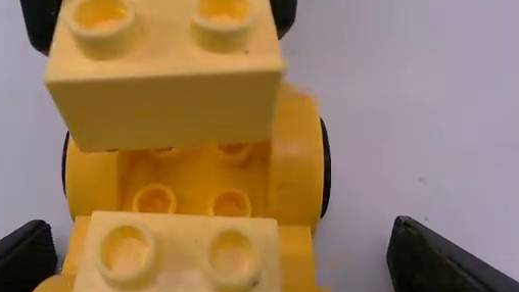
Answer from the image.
Would pulling the studded yellow block seen at (166, 58) to the right bring it closer to the centre of the photo? yes
From the middle of the image, which direction, left or right, should a sideways sweep go so that it meets the studded yellow block seen at (166, 58) on its way to the border? left
Moving the pale yellow block seen at (160, 274) which way, right or left, would make it less off-centre in the picture? right
To slide the pale yellow block seen at (160, 274) to the nearest side edge of the photo, which way should it move, right or left? left
In a top-to-bottom list of what's in the photo, would the pale yellow block seen at (160, 274) be placed ahead of the studded yellow block seen at (166, 58)? no
